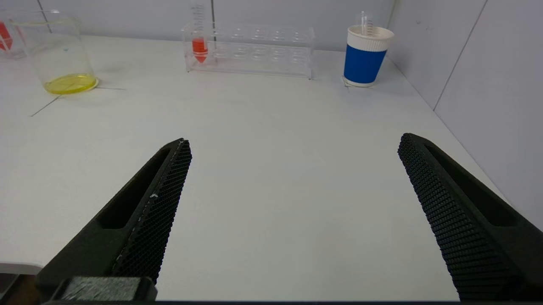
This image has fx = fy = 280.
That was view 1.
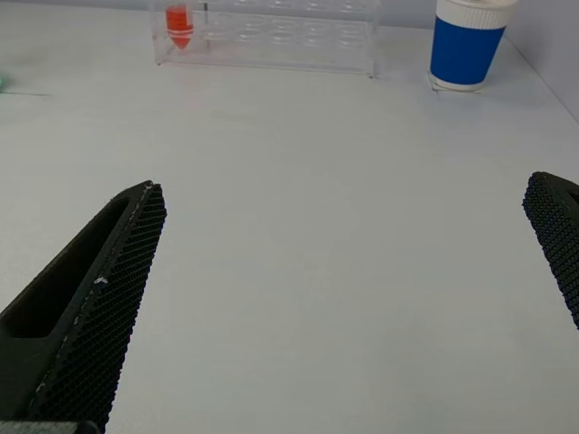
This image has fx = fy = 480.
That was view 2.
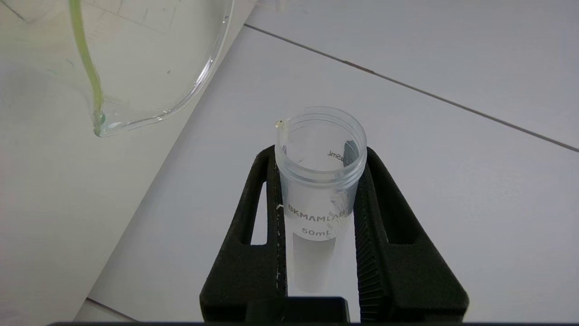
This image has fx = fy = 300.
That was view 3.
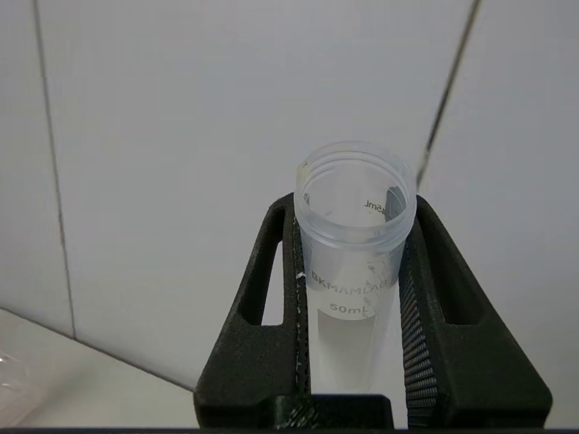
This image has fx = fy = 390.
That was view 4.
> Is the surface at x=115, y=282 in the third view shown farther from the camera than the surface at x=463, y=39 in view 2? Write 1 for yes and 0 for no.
0
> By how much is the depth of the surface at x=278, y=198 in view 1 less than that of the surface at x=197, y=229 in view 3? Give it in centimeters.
6 cm.
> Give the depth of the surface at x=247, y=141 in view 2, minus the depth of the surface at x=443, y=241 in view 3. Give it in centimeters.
6 cm.
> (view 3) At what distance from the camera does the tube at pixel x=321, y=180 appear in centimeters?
Approximately 14 cm.
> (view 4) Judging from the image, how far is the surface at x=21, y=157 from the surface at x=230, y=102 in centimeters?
Approximately 29 cm.
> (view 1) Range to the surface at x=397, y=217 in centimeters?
Approximately 27 cm.
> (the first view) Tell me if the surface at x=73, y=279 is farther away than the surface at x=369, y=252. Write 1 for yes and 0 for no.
0
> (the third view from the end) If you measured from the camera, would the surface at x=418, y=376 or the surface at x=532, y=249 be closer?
The surface at x=418, y=376.
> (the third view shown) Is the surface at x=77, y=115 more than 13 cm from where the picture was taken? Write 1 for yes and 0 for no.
1
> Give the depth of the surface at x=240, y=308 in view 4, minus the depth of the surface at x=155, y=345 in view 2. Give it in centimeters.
-14 cm.
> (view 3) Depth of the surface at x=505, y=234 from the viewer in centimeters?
Approximately 35 cm.
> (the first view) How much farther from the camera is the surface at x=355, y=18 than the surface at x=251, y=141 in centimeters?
Approximately 27 cm.
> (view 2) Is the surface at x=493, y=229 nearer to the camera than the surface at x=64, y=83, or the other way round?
The surface at x=493, y=229.
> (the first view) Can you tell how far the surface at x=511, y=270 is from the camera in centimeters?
Approximately 6 cm.
